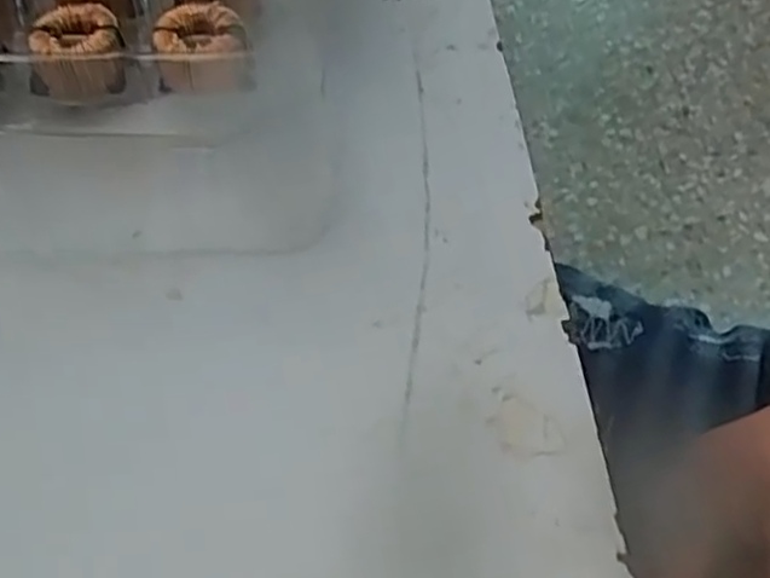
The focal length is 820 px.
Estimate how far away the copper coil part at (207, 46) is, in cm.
23.9
